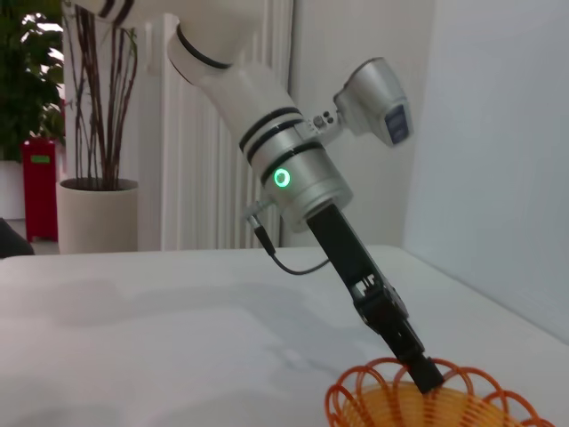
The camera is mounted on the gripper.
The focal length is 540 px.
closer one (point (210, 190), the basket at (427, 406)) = The basket at (427, 406)
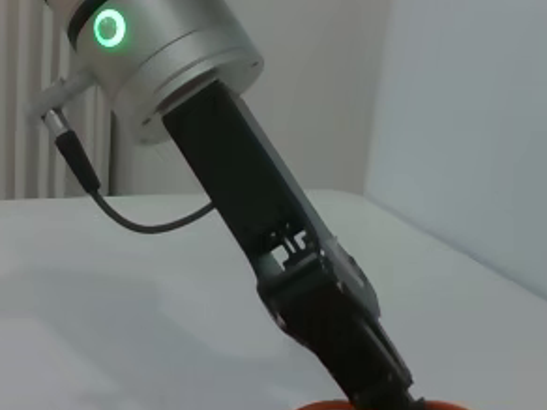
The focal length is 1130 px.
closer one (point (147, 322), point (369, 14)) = Point (147, 322)
